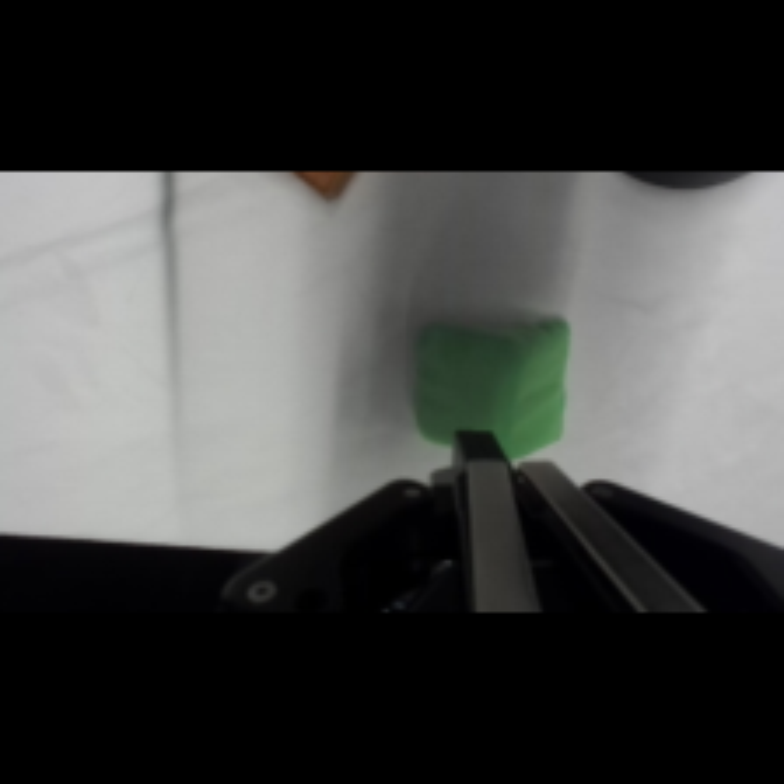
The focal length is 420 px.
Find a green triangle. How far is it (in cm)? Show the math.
Position in the image: (491, 379)
Endpoints: (414, 388), (565, 388)
Size in the image = 565 − 414 = 151 px
Actual size ≈ 9.5 cm
Depth = focal length × actual size / size in the image = 420 × 9.5 / 151 = 26.4 cm
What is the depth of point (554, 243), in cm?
26.4
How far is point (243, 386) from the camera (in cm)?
28.3
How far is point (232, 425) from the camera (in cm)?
29.1
